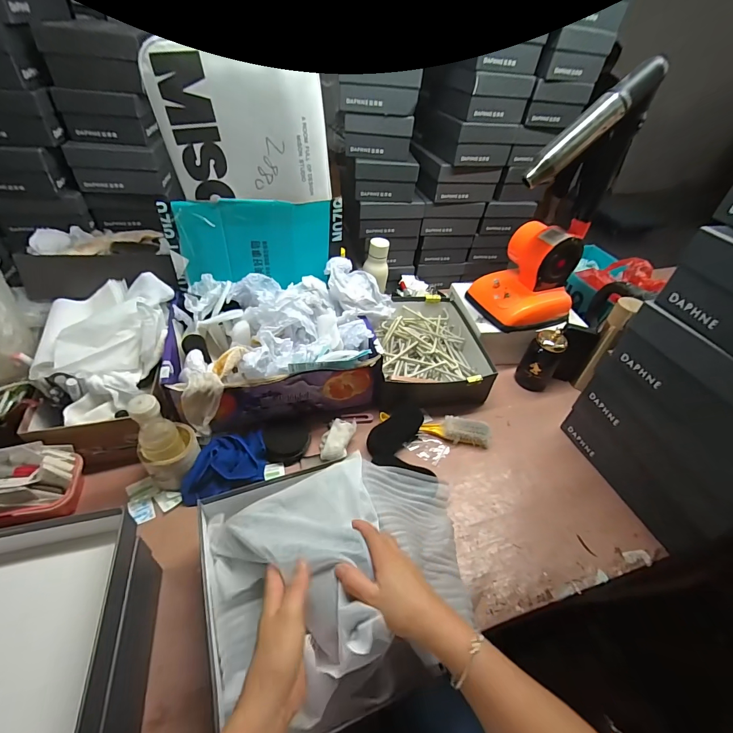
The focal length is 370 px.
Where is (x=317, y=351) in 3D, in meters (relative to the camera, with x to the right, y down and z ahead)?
(-0.093, -0.028, 0.700)

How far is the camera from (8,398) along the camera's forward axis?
613mm

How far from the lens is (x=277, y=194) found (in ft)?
2.406

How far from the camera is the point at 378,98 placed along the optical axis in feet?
2.704

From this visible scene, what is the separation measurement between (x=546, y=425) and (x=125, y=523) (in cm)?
79.3

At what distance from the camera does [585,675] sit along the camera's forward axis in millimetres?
1012

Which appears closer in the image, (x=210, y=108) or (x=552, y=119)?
(x=210, y=108)

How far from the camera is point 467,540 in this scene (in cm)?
62.4

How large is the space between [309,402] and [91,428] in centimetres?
37.6

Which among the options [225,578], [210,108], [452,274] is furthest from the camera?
[452,274]

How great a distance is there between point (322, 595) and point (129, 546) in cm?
25.1

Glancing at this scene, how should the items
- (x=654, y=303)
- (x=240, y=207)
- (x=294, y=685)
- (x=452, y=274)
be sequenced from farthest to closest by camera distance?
(x=452, y=274) > (x=240, y=207) > (x=654, y=303) > (x=294, y=685)

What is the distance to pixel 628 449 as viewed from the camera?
2.122 ft

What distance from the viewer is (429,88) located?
960mm

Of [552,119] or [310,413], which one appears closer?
[310,413]

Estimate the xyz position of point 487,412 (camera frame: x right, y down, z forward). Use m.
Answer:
(0.271, 0.102, 0.830)

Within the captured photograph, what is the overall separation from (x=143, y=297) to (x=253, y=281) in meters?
0.206

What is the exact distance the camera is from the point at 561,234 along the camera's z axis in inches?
32.19

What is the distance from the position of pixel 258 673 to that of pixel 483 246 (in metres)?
1.133

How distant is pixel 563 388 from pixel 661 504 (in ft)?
1.126

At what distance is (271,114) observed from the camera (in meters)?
0.646

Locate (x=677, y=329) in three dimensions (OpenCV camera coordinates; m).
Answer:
(0.445, -0.052, 0.529)
